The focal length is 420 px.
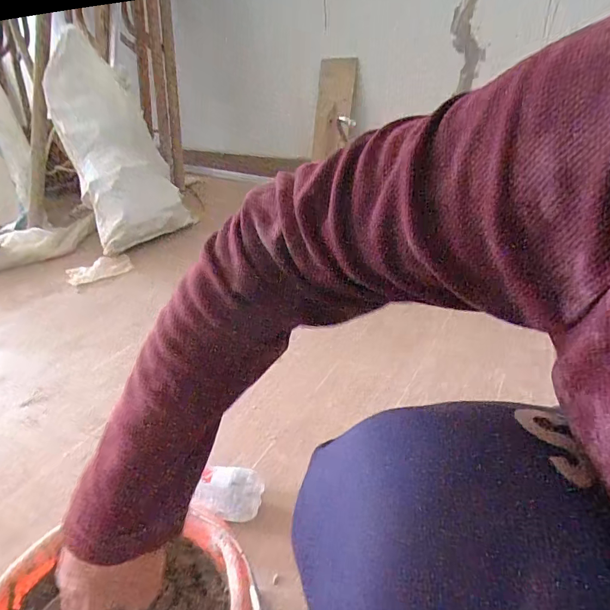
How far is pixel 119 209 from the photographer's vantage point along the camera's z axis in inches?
46.70

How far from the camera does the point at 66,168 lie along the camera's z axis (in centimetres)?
144.5

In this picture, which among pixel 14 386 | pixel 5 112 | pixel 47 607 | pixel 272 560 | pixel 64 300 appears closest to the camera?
pixel 47 607

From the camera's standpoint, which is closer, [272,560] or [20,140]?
[272,560]

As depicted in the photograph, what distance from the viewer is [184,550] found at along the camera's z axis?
0.45 m

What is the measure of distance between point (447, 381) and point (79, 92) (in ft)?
3.87

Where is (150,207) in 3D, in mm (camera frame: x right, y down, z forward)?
(-452, -284, 1215)

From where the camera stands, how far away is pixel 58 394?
0.79 meters

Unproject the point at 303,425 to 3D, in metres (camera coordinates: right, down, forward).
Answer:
(-0.003, 0.204, 0.706)

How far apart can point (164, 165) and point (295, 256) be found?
4.160ft

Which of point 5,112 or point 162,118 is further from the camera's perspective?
point 162,118

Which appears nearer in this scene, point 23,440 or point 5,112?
point 23,440

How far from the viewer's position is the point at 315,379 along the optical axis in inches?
29.53

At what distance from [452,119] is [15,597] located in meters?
0.53

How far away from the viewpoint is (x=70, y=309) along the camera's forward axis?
39.06 inches

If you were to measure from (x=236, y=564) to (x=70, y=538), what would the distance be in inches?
6.58

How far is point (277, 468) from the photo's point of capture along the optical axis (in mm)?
645

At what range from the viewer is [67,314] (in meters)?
0.98

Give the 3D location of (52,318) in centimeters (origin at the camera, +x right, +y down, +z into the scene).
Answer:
(-58.2, 3.2, 96.1)

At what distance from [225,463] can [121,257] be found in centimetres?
75.1

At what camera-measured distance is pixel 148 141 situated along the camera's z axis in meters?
1.27

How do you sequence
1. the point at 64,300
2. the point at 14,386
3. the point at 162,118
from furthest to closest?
1. the point at 162,118
2. the point at 64,300
3. the point at 14,386

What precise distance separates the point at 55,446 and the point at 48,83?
36.89 inches
